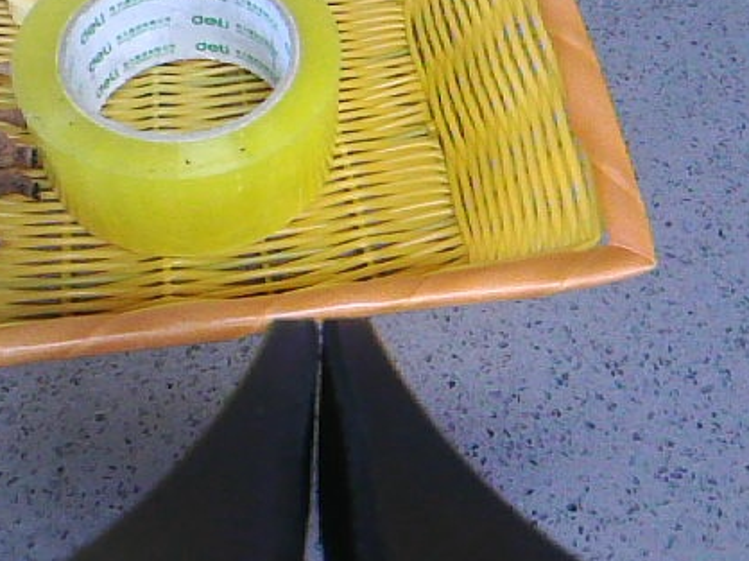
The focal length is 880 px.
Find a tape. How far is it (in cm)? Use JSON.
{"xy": [163, 0], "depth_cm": 33.1}
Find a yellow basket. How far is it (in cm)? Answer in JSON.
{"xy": [481, 183], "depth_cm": 31.0}
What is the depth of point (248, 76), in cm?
35.5
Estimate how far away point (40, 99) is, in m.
0.28
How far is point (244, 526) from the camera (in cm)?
6.5
